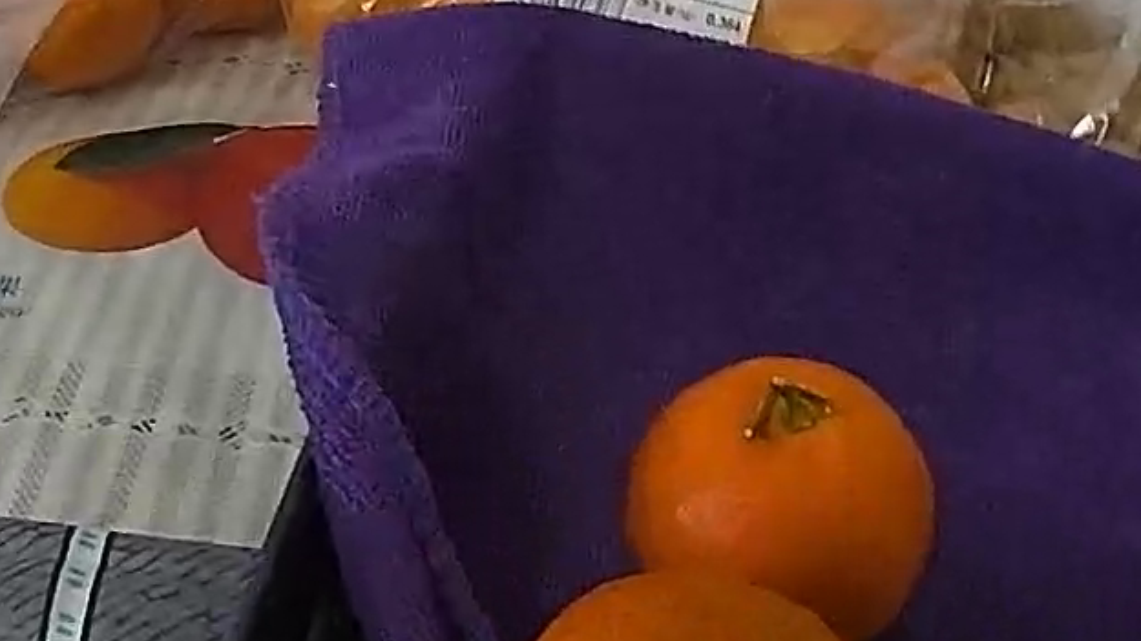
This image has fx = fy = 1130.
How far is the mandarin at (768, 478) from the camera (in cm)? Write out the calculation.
Real size ≈ 4.1 cm
Endpoints: (645, 433), (933, 539)
Size in the image = √((933 − 645)² + (539 − 433)²) = 307 px
Distance = focal length × real size ÷ size in the image = 1130 × 4.1 ÷ 307 = 15.1 cm
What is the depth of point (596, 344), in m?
0.188
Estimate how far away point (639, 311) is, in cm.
19.6
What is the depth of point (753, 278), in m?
0.208
